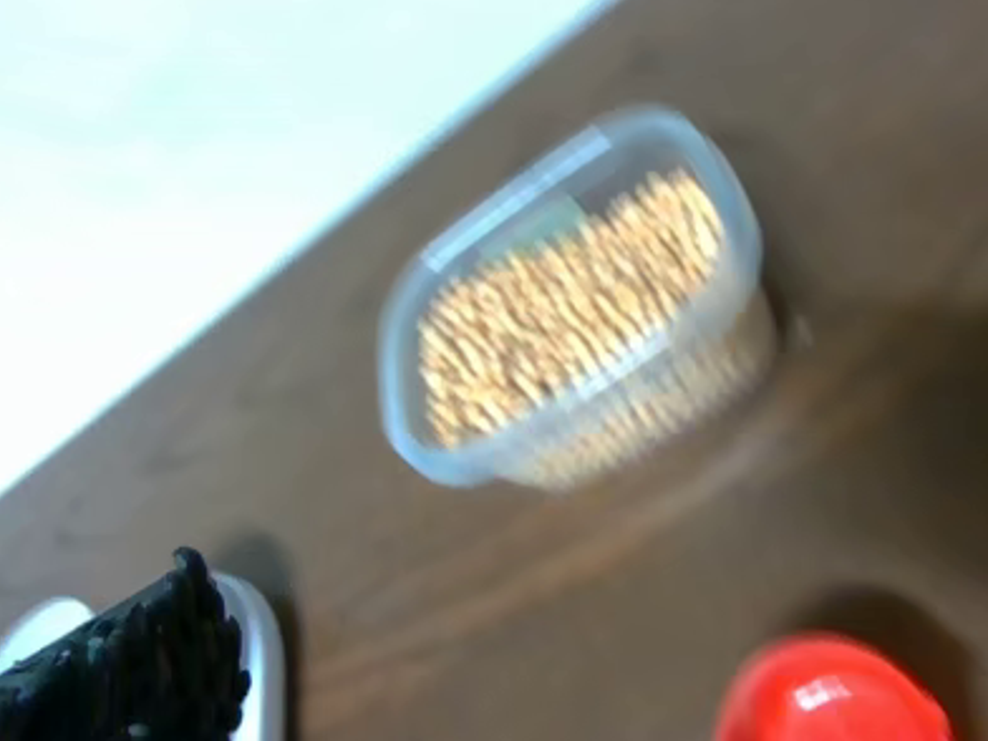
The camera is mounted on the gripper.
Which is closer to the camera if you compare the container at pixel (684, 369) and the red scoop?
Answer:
the red scoop
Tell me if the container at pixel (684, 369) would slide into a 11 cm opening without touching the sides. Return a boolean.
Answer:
false
